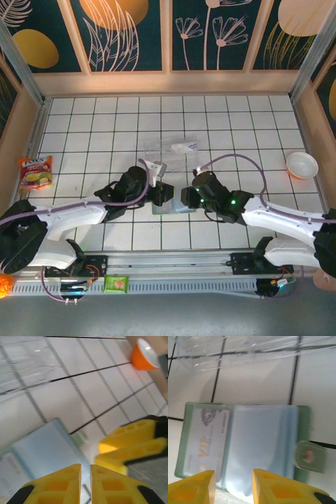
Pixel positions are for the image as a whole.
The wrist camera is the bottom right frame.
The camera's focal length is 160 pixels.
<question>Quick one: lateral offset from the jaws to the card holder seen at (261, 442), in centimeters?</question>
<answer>right by 3.1 centimeters</answer>
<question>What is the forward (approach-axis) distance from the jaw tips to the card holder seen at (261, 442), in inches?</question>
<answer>roughly 2.6 inches</answer>
